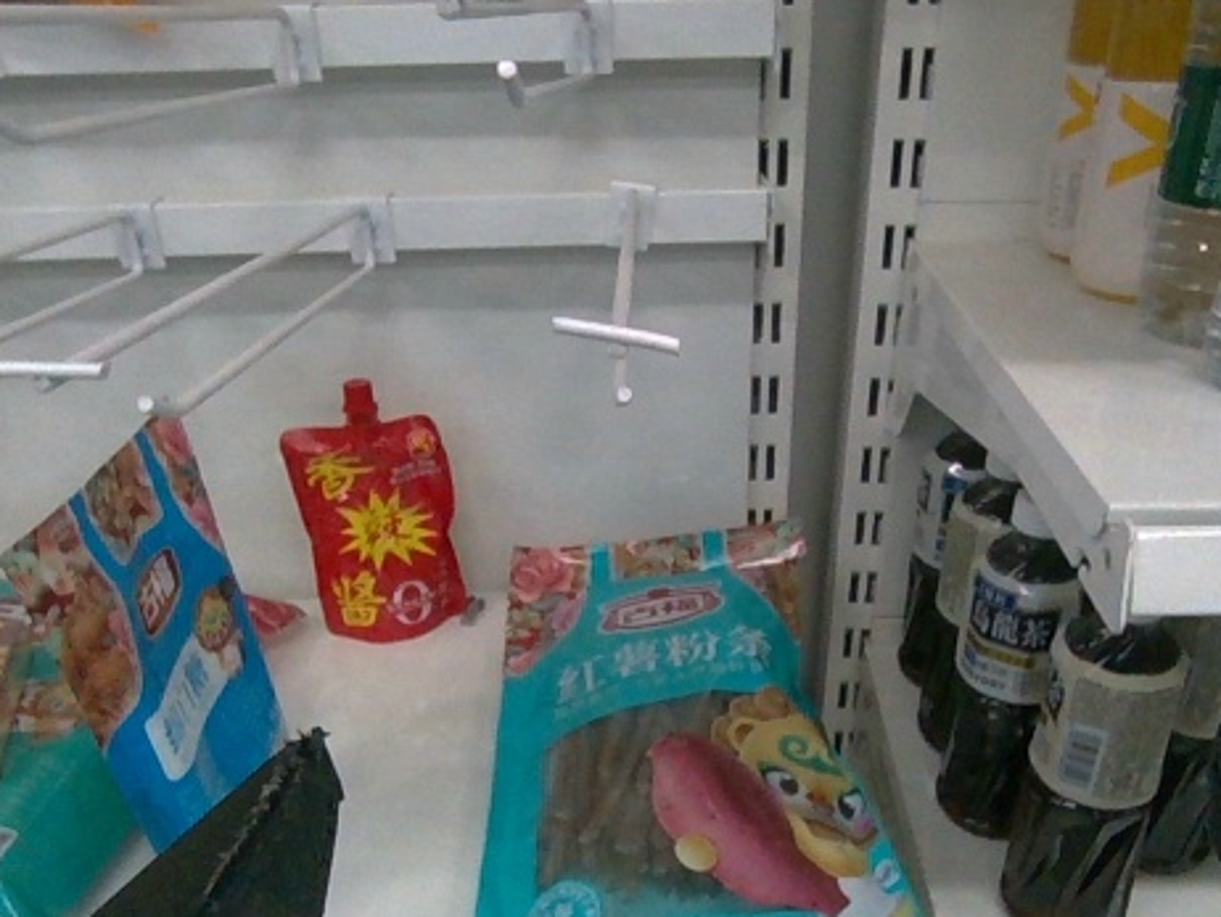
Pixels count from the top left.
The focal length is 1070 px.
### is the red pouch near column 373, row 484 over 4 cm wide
yes

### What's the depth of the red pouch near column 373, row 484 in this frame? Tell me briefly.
The z-distance from the camera to the red pouch near column 373, row 484 is 65.6 cm.

